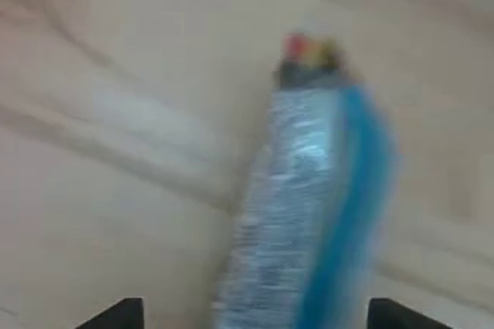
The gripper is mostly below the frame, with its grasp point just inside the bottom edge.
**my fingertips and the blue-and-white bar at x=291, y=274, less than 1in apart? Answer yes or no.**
Yes

